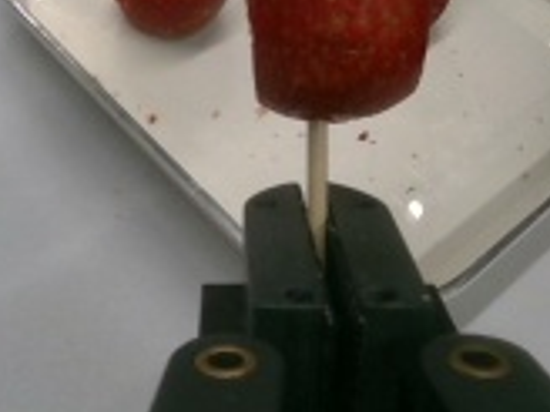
Seen from the camera, the spot at pixel 246,376 lies at a depth of 6.4 cm.
The range from the camera to the tray at 531,219 is 15.6 cm.
The distance from the camera to the spot at pixel 259,316 is 7.2 cm.
The spot at pixel 132,68 appears at a camera distance of 18.4 cm.
Along the camera's viewing axis, the spot at pixel 25,236 is 15.4 cm out.
The picture puts the spot at pixel 420,98 at a depth of 19.4 cm.
